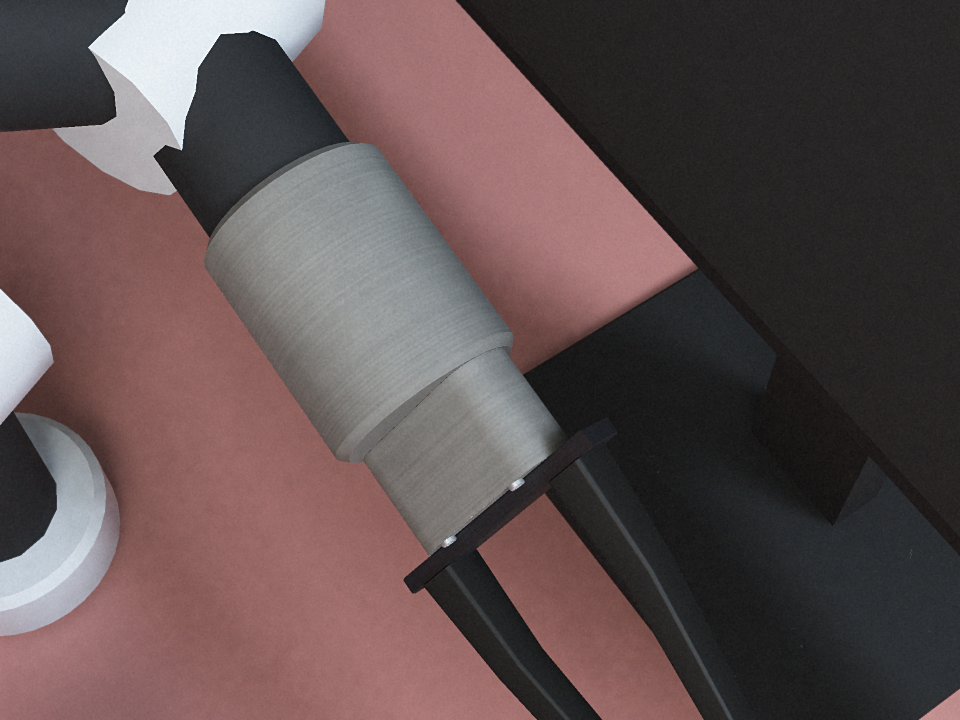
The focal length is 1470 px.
lens-to-surface at (643, 486) distance (mm): 641
depth to the surface at (760, 629) (mm): 609
the surface at (926, 521)/the surface at (508, 609) closer to camera: surface at (508, 609)
which farther the surface at (470, 493) vs the surface at (380, 563): surface at (380, 563)
measured depth of the surface at (669, 206) (mm): 586
